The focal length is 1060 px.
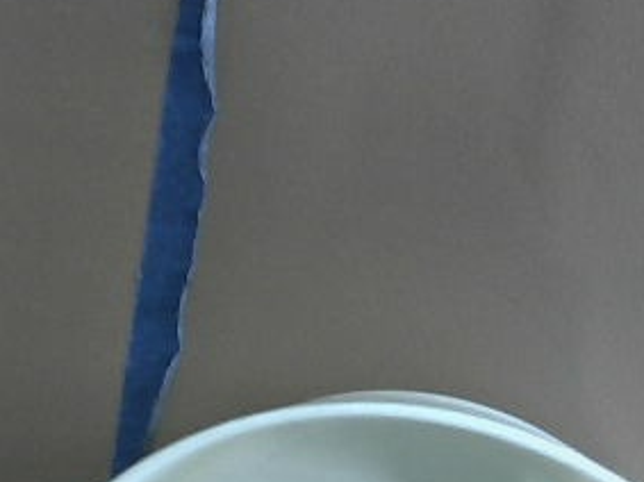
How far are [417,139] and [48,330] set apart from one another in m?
0.079

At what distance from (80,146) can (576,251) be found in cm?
9.1

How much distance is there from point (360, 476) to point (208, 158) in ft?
0.207

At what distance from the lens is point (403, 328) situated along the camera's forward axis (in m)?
0.191

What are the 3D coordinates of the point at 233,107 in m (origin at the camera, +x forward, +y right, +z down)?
(0.189, -0.016, -0.024)

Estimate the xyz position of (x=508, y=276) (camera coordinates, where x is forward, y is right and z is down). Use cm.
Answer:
(18.8, 3.2, 0.6)

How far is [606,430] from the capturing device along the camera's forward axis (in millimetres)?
189

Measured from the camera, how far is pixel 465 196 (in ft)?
0.612

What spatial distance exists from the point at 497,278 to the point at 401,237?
0.059ft

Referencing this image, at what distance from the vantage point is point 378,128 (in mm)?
187

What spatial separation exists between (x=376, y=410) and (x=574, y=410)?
0.118ft

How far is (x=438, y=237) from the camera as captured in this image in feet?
0.617

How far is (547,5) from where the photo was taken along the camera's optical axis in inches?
7.08

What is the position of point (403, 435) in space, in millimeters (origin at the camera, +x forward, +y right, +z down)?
(184, 14, 33)

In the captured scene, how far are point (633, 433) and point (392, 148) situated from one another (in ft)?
0.212

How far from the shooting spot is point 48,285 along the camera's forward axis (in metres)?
0.199

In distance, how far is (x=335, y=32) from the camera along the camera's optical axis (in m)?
0.185

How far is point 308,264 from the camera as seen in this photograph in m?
0.192
